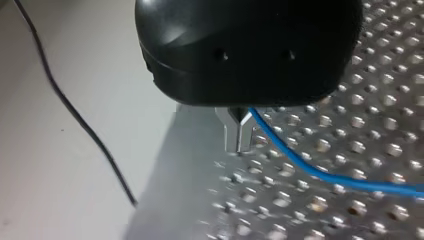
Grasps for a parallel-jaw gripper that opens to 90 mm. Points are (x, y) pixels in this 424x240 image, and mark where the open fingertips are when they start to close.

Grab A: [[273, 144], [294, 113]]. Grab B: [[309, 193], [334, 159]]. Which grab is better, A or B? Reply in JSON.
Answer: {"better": "B", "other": "finger_hits_object"}

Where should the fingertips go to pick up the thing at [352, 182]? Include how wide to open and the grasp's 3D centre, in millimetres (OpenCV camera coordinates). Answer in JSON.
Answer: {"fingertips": [[314, 197], [332, 158]], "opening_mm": 28, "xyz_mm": [65, 29, 182]}

